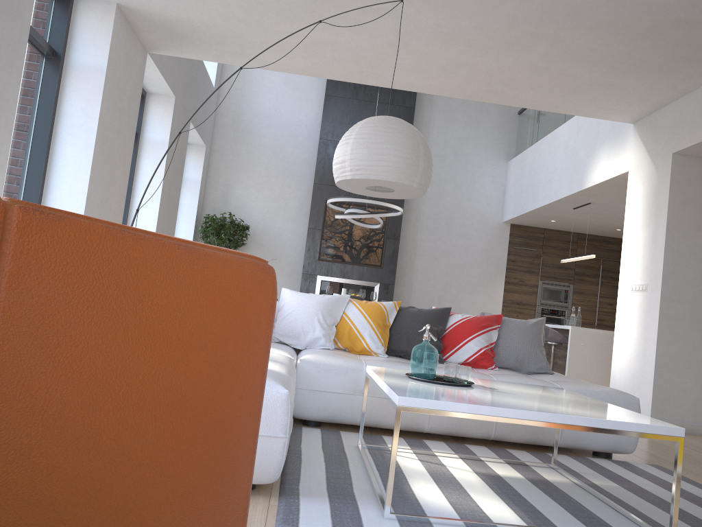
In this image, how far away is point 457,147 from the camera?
34.0 feet

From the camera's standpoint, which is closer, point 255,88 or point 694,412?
point 694,412

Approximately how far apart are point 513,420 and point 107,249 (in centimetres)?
190

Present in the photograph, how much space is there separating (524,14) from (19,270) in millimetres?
4539

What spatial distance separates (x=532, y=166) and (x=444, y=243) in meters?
1.92

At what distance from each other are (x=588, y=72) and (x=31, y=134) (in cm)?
464

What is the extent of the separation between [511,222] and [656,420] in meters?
8.08

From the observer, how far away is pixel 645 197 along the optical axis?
5.92m

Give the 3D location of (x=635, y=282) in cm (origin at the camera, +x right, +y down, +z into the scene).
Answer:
(276, 18, 591)

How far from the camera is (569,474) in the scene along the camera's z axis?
3.12 meters

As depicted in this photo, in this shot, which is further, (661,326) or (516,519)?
(661,326)

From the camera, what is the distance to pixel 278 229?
10.0 meters

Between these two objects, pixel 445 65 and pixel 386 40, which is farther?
pixel 445 65

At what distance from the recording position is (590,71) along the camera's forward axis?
5.21 metres

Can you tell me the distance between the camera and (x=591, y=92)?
5653mm

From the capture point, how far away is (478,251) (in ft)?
33.7

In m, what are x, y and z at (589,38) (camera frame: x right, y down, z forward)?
(1.83, -1.72, 4.65)

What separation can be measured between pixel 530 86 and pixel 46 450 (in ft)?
19.0

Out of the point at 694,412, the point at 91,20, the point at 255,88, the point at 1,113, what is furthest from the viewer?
the point at 255,88

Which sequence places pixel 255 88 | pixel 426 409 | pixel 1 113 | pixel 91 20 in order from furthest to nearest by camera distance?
pixel 255 88 → pixel 91 20 → pixel 1 113 → pixel 426 409

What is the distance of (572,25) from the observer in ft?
14.7

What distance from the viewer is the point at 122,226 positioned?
25.9 inches

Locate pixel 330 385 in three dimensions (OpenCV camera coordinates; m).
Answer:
(-0.12, 0.72, 3.62)
